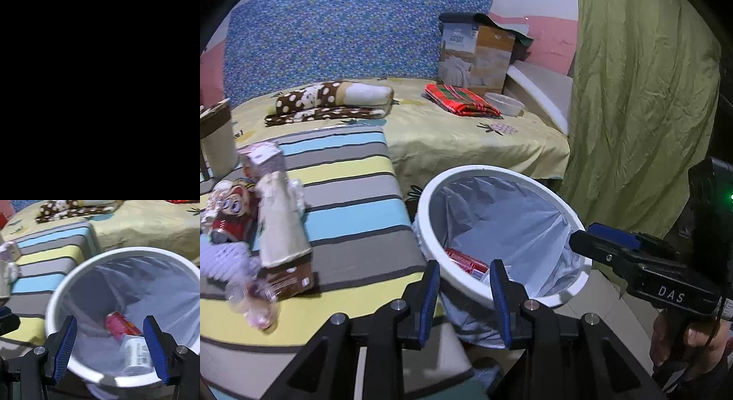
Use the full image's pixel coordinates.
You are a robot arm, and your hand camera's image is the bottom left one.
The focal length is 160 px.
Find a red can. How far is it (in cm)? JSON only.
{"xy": [120, 326], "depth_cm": 32.9}
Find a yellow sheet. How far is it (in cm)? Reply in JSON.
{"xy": [164, 225], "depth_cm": 52.8}
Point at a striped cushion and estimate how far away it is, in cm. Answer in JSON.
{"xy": [51, 261], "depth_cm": 34.5}
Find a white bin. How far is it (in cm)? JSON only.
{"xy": [138, 252], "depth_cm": 29.4}
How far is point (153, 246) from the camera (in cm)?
55.9
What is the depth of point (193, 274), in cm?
21.9
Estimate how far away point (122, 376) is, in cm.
13.8
